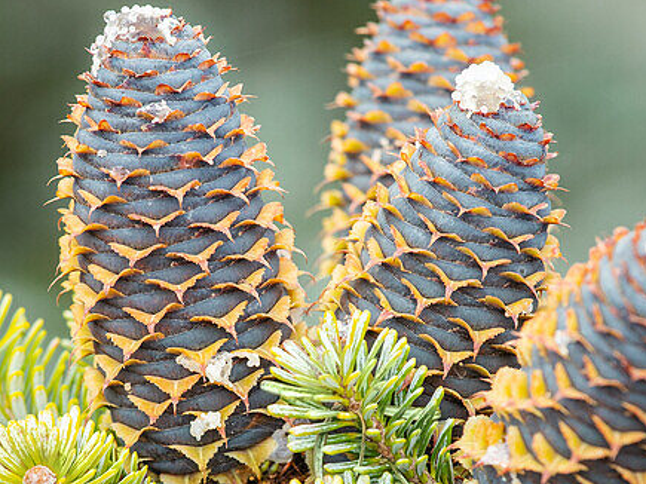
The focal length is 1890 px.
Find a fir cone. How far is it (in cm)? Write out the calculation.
Pixel: (173, 251)
Endpoints: (144, 6), (202, 480)
Span in pixels = √((202 - 144)² + (480 - 6)²) = 478 px
Real span ≈ 6.7 cm
Distance = focal length · real span / span in pixels = 1890 · 6.7 / 478 = 26.5 cm
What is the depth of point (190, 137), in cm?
26.5
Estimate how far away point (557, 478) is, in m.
0.24
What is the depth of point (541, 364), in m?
0.24
